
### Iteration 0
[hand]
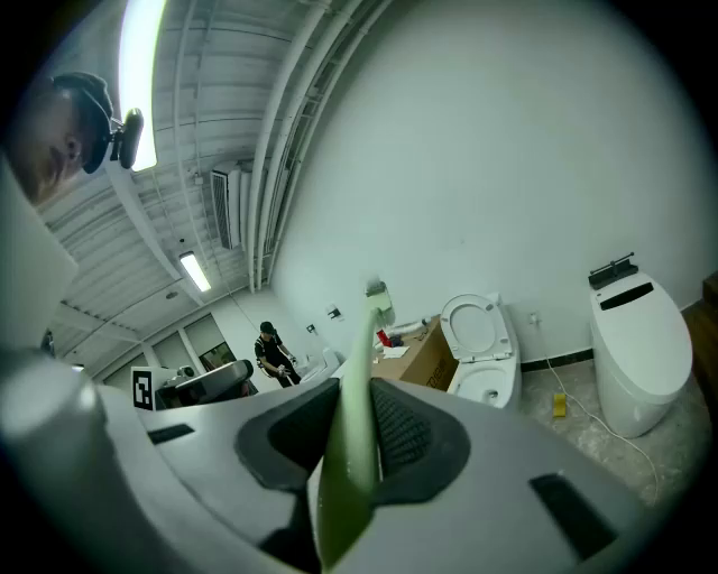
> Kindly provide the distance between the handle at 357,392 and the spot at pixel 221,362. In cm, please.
412 centimetres
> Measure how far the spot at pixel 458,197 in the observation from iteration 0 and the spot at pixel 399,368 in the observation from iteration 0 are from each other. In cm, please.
102 centimetres

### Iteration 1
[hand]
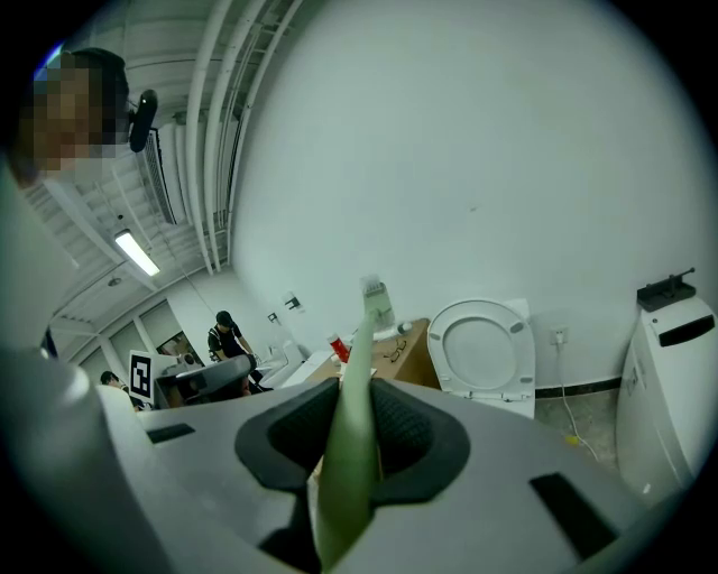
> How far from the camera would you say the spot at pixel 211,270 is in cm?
256 centimetres

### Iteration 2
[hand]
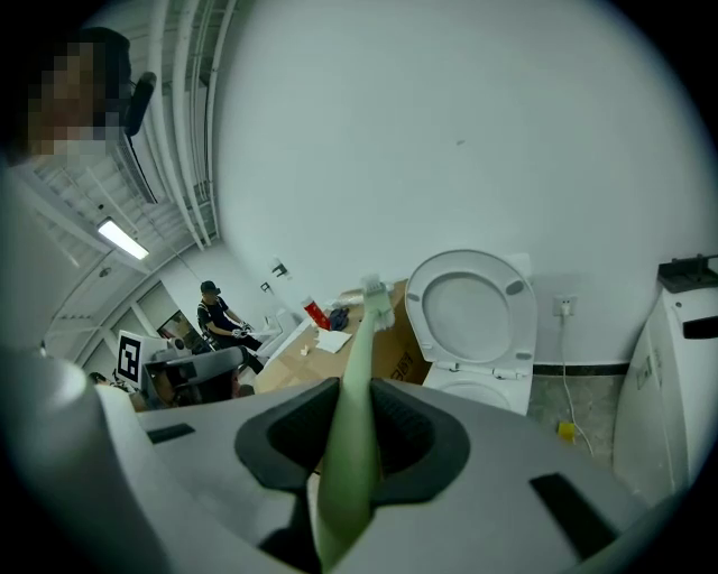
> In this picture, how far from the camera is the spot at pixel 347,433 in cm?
8 centimetres
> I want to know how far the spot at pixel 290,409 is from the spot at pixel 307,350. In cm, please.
76 centimetres
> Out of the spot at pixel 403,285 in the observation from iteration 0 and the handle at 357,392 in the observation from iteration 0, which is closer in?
the handle at 357,392 in the observation from iteration 0
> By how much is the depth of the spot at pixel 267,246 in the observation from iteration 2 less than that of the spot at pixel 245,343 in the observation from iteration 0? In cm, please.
155 centimetres
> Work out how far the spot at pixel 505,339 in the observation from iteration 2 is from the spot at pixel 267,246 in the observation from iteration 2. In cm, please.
182 centimetres
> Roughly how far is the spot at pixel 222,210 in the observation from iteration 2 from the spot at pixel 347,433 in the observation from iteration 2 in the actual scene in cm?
271 centimetres
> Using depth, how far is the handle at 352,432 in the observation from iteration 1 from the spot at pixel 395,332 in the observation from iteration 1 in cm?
81 centimetres
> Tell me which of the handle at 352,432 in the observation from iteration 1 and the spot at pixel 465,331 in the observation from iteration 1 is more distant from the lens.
the spot at pixel 465,331 in the observation from iteration 1
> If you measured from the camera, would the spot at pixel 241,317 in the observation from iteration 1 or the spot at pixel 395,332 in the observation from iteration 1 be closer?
the spot at pixel 395,332 in the observation from iteration 1
